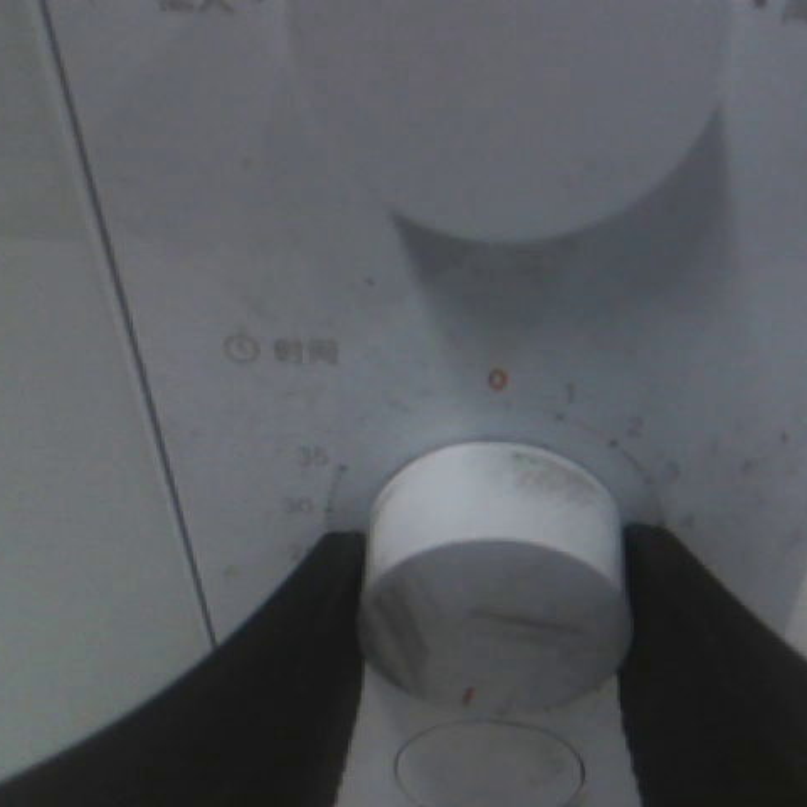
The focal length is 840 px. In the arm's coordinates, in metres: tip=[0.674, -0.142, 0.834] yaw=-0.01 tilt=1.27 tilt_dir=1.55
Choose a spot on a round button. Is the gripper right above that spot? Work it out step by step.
Round button: pixel (490, 765)
Spot straight below the gripper: (490, 588)
Offset right in the image ≈ 0.003 m
Offset up in the image ≈ 0.002 m
Image right, in the arm's axes = (cos(yaw), sin(yaw)) = (cos(-0.01), sin(-0.01)) = (1.000, -0.010)
Image up, in the arm's axes = (-sin(yaw), cos(yaw)) = (0.010, 1.000)
Move = offset right * image right + offset up * image up = 0.003 * (1.000, -0.010) + 0.002 * (0.010, 1.000) = (0.003, 0.002) m
Target = tip + move = (0.674, -0.142) + (0.003, 0.002) = (0.677, -0.140) m
Distance to move = sqrt(0.003^2 + 0.002^2) = 0.004 m
Lined up (within 0.02 m)? 0.004 < 0.02, so yes
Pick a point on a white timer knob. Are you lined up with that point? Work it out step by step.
White timer knob: pixel (500, 572)
Spot straight below the gripper: (490, 588)
Offset right in the image ≈ 0.000 m
Offset up in the image ≈ -0.010 m
Image right, in the arm's axes = (cos(yaw), sin(yaw)) = (cos(-0.01), sin(-0.01)) = (1.000, -0.010)
Image up, in the arm's axes = (-sin(yaw), cos(yaw)) = (0.010, 1.000)
Move = offset right * image right + offset up * image up = 0.000 * (1.000, -0.010) + (-0.010) * (0.010, 1.000) = (0.000, -0.010) m
Target = tip + move = (0.674, -0.142) + (0.000, -0.010) = (0.674, -0.152) m
Distance to move = sqrt(0.000^2 + (-0.010)^2) = 0.010 m
Lined up (within 0.02 m)? 0.010 < 0.02, so yes
